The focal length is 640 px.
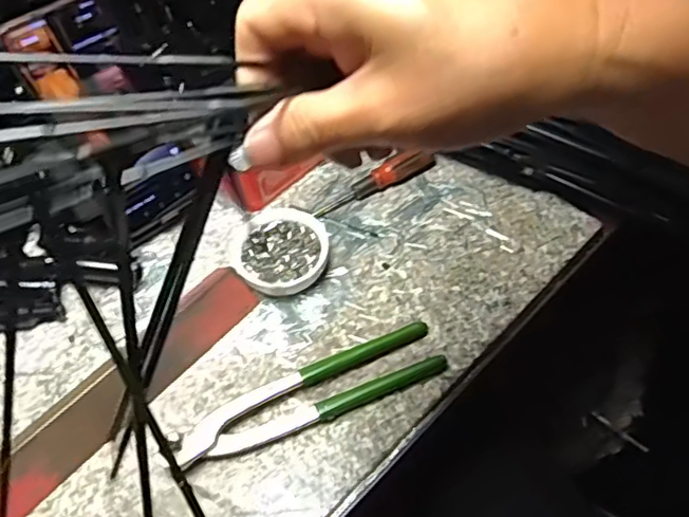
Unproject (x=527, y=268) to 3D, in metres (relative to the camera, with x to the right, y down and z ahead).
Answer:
(0.150, 0.008, 0.508)

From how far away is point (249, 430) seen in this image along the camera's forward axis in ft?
1.43

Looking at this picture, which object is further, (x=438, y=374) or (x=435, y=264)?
(x=435, y=264)

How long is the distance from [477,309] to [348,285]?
0.10 metres

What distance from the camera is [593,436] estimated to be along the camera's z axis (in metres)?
0.93

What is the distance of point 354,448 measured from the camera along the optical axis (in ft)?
1.40

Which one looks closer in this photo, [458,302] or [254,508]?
[254,508]

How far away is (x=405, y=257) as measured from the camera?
0.52 metres

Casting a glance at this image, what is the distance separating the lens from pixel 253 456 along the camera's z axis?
429 mm

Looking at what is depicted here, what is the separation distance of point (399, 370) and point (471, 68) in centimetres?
29.4

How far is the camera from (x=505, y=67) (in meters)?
0.19

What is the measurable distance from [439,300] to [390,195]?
118mm

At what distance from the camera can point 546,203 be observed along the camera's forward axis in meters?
0.55

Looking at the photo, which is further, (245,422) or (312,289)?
(312,289)

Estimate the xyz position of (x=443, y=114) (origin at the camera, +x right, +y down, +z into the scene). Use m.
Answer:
(0.031, -0.045, 0.197)

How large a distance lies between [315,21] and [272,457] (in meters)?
0.31

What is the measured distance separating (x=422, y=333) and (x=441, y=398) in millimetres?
50

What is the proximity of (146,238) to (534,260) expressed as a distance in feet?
1.05

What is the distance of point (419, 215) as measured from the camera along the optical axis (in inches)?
21.55

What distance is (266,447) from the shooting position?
43.2 centimetres

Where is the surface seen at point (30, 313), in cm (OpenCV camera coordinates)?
(-23.6, 4.2, 50.2)

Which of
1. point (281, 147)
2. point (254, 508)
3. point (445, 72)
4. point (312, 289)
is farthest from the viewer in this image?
point (312, 289)

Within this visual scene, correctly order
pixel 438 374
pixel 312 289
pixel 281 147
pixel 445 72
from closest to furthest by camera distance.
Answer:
pixel 445 72 < pixel 281 147 < pixel 438 374 < pixel 312 289
